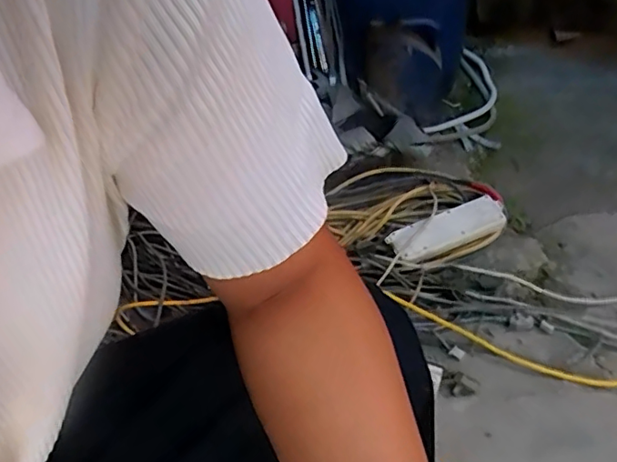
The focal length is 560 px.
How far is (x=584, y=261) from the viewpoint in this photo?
1.074 metres

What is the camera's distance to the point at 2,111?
15.6cm

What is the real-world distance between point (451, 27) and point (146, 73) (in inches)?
55.22

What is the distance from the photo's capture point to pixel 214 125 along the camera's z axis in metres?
0.232

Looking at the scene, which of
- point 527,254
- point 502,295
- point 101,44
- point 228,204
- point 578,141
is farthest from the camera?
point 578,141

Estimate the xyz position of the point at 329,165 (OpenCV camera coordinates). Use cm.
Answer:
(1.1, -3.4, 28.4)

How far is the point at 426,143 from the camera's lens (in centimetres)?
130.7

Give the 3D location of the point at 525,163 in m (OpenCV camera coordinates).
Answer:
(0.549, -0.171, 1.408)

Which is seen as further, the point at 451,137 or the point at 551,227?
the point at 451,137

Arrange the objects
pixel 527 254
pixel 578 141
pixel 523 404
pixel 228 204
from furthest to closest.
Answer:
1. pixel 578 141
2. pixel 527 254
3. pixel 523 404
4. pixel 228 204

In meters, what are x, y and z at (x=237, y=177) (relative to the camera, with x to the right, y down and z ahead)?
(-0.032, -0.024, 0.256)

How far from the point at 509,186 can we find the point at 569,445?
69.9 centimetres

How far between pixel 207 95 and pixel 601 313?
0.955 m

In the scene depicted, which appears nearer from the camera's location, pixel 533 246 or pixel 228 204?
pixel 228 204

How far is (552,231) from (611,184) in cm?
24.4

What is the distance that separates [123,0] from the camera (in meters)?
0.165

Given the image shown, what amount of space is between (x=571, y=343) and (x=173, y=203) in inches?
32.23

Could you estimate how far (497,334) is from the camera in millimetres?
916

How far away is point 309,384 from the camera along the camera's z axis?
0.273m

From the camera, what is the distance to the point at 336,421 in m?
0.267

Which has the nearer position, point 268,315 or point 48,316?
point 48,316

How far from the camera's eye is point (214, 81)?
21.5 centimetres

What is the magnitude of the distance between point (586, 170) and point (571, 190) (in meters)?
0.108
